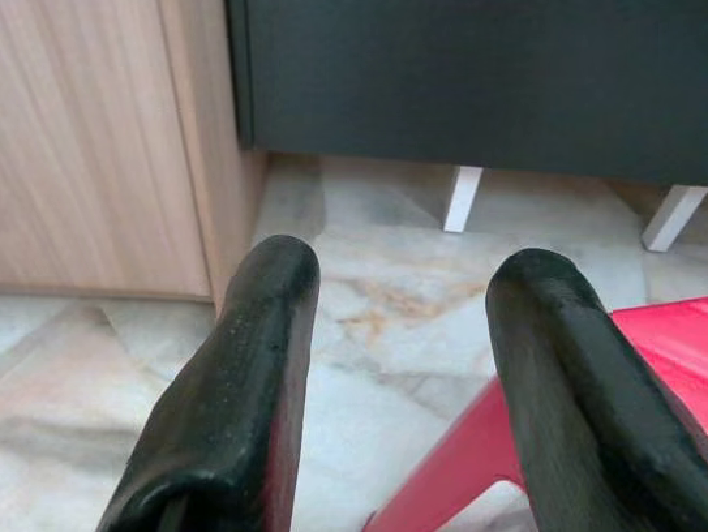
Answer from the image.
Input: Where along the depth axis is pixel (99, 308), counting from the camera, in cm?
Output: 79.6 centimetres.
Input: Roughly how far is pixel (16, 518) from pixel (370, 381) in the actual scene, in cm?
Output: 44.7 centimetres
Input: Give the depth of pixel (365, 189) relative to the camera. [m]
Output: Roughly 1.031 metres from the viewpoint.
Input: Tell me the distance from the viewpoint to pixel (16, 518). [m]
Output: Roughly 0.605 metres from the viewpoint.
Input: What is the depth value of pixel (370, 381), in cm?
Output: It's roughly 75.5 centimetres from the lens.
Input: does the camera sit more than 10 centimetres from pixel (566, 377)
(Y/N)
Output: N
